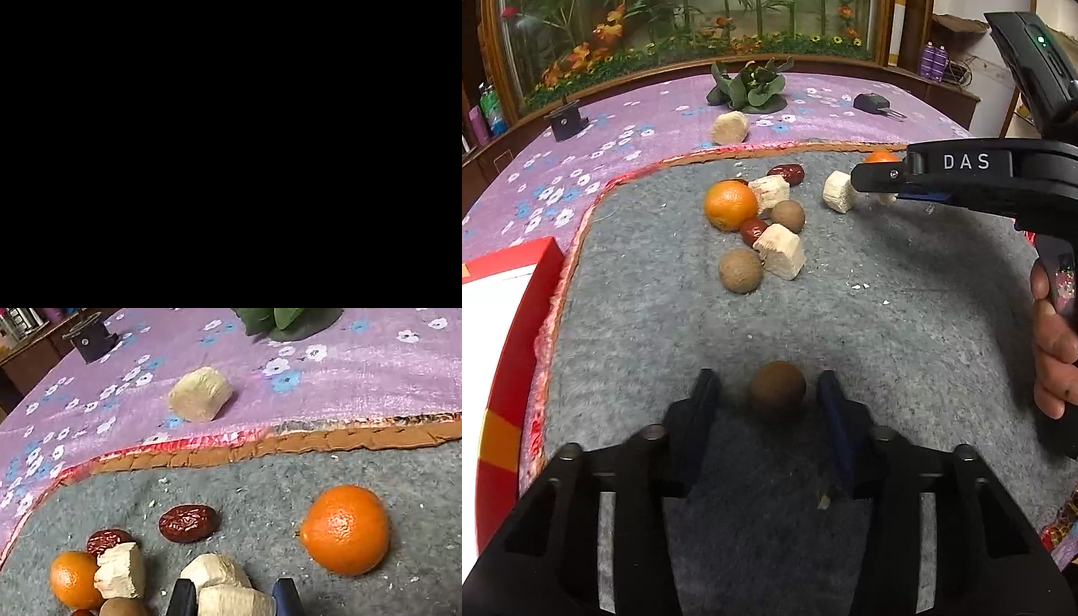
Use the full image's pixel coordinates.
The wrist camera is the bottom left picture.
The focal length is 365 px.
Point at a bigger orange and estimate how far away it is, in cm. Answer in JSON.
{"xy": [346, 529], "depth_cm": 12.5}
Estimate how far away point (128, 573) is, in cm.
15.8
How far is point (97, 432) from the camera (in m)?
0.33
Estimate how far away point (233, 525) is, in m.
0.18
